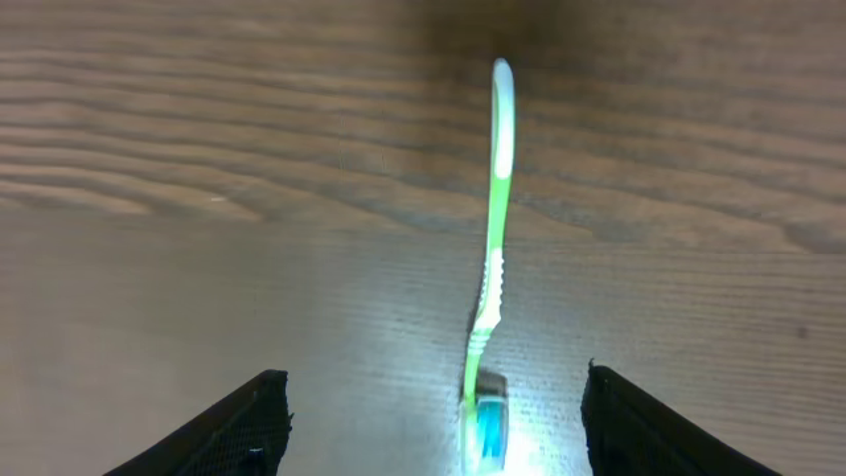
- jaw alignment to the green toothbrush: right 2.8 cm, then down 9.1 cm
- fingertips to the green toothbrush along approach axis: 7.8 cm
